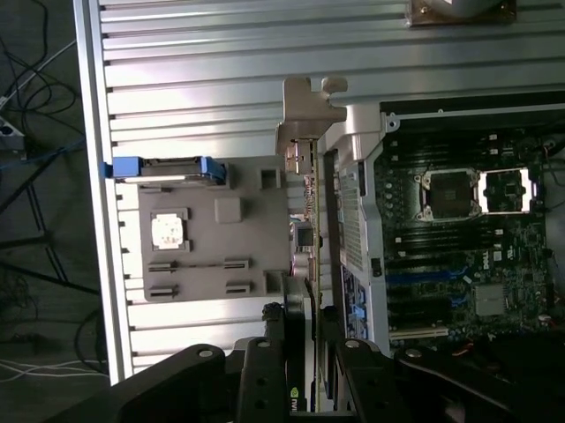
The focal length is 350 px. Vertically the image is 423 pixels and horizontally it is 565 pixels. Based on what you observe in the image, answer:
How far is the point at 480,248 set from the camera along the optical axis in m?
0.504

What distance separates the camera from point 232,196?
514 mm

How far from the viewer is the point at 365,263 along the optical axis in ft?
1.210

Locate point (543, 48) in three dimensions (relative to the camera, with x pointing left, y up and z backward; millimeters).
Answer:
(-395, 252, -519)

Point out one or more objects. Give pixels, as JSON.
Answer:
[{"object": "gpu", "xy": [309, 233]}]

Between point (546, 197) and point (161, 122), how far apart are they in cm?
58.4

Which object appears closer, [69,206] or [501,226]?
[501,226]

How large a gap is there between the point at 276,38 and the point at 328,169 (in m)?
0.212

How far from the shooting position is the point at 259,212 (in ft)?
1.694

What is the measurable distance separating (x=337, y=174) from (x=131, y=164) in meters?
0.265

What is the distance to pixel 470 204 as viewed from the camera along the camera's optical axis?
19.79 inches

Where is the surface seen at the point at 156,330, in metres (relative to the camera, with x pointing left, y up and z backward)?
(0.191, -0.176, -0.528)

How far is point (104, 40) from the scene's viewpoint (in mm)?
513

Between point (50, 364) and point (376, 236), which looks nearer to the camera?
point (376, 236)

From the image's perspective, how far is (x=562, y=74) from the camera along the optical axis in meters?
0.520

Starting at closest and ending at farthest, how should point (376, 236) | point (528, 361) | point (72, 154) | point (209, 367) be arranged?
1. point (209, 367)
2. point (376, 236)
3. point (528, 361)
4. point (72, 154)

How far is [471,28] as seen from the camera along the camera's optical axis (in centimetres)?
51.6

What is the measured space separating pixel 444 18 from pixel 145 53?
44.5cm
